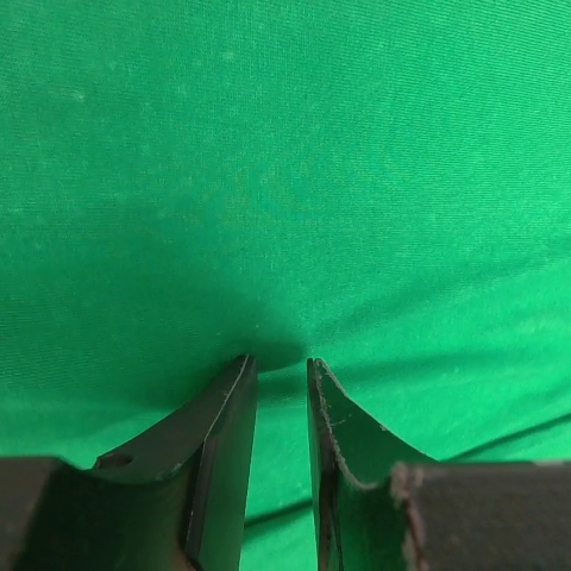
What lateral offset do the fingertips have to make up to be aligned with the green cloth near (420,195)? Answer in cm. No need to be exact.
right 4cm
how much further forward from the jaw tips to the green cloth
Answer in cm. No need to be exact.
4cm
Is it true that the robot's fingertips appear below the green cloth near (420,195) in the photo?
yes
